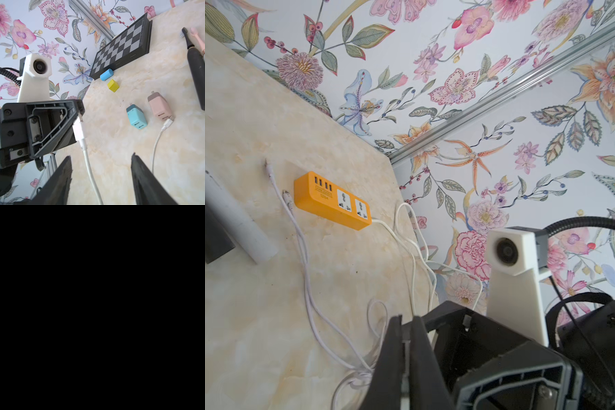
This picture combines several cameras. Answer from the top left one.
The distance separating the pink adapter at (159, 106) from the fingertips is 18.0 cm.
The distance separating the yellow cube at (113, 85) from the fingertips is 33.9 cm.
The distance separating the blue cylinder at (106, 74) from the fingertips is 42.5 cm.
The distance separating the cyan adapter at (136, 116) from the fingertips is 18.6 cm.
